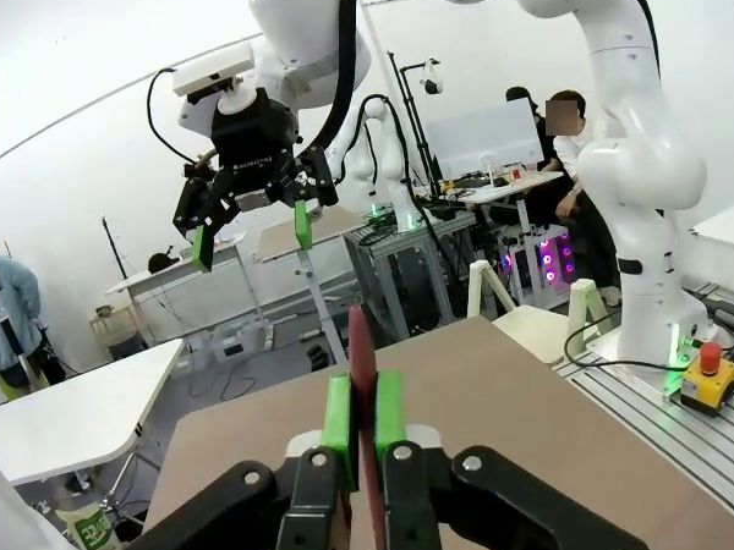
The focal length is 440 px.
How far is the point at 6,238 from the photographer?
11.199ft

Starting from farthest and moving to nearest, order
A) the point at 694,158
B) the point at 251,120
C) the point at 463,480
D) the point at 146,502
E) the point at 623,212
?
1. the point at 146,502
2. the point at 623,212
3. the point at 694,158
4. the point at 251,120
5. the point at 463,480

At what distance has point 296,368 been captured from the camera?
9.654 ft

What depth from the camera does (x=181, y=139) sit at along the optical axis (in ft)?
11.866

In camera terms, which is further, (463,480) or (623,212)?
(623,212)

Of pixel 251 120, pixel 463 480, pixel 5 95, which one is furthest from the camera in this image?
pixel 5 95

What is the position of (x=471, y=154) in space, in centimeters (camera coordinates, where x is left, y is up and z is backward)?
(-58.9, 68.1, -240.2)

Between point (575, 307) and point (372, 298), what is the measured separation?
2.029 m

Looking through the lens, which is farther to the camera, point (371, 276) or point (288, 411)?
point (371, 276)

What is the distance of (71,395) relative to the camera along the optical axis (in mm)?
1041

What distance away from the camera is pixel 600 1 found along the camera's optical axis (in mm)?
503

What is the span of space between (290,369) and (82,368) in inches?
102.44

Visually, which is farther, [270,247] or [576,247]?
[576,247]

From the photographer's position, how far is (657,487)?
1.074 ft

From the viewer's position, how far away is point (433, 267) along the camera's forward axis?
91.47 inches

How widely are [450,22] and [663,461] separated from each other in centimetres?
434.8

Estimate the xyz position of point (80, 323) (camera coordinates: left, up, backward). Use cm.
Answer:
(285.3, -46.5, -376.7)

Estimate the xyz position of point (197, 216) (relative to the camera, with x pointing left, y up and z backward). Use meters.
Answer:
(0.155, 0.054, -0.386)

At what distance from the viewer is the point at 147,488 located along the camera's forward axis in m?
1.987

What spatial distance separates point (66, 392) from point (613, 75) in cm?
150.0

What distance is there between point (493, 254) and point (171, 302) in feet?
9.544

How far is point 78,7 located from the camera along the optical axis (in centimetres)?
308.6

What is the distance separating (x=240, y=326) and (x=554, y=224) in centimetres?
261.8
